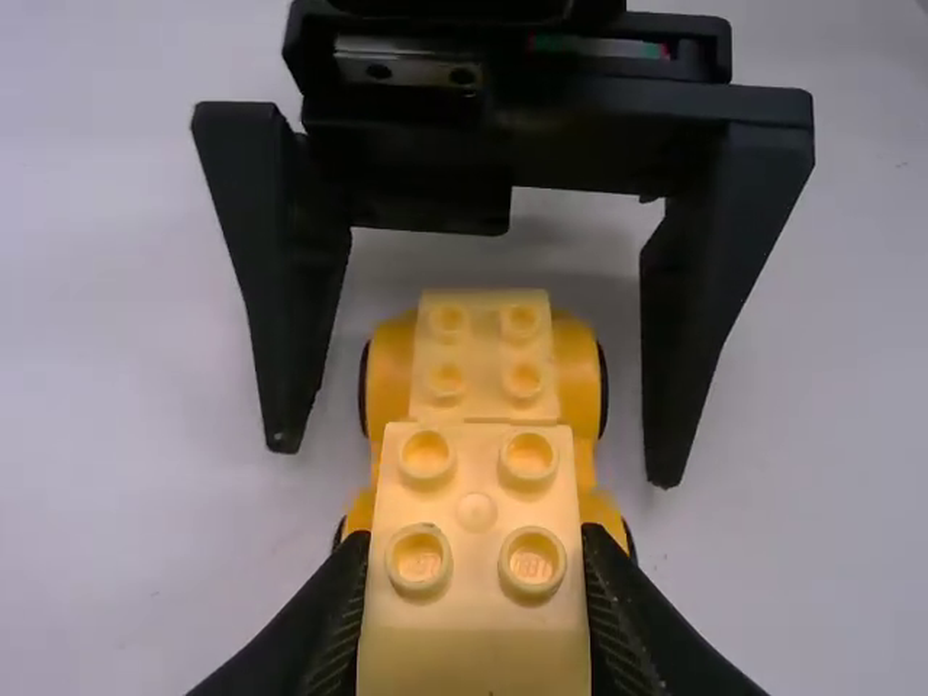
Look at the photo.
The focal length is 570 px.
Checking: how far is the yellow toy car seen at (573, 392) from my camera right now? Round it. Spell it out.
five inches
